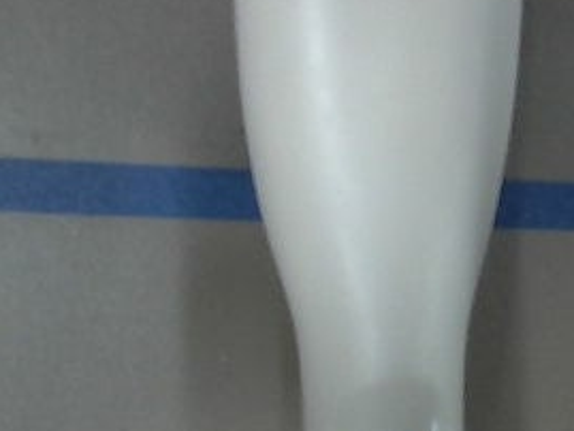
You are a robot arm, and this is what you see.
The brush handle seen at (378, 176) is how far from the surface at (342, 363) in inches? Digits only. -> 1.1
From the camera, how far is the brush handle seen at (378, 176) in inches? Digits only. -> 4.9
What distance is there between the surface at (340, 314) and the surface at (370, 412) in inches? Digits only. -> 0.6
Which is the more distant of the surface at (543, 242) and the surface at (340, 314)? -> surface at (543, 242)
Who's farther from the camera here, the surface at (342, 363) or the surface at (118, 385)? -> surface at (118, 385)
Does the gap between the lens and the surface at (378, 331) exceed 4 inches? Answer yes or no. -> yes
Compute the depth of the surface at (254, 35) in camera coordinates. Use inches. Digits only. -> 5.0
